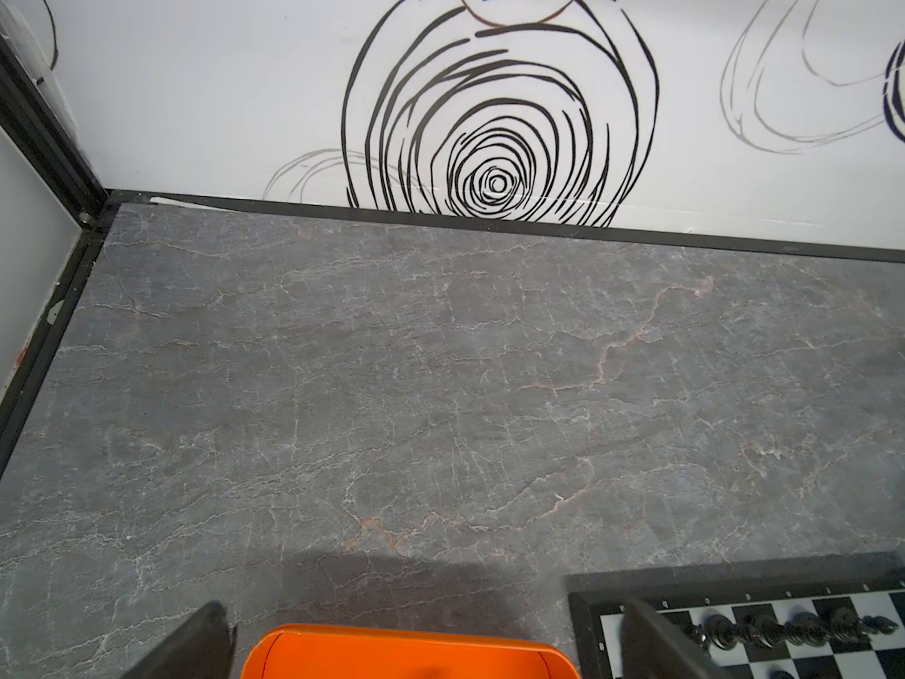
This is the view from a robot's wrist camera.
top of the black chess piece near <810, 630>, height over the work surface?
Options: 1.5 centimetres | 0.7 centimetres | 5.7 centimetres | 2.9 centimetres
5.7 centimetres
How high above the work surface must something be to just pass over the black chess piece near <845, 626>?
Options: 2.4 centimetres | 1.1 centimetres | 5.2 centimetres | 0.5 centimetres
5.2 centimetres
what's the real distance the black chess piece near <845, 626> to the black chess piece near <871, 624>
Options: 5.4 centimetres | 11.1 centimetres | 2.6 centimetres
2.6 centimetres
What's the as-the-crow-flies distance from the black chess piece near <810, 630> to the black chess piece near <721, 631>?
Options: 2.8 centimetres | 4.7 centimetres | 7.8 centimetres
4.7 centimetres
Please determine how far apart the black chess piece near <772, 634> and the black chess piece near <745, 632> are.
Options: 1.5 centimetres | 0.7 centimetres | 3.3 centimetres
3.3 centimetres
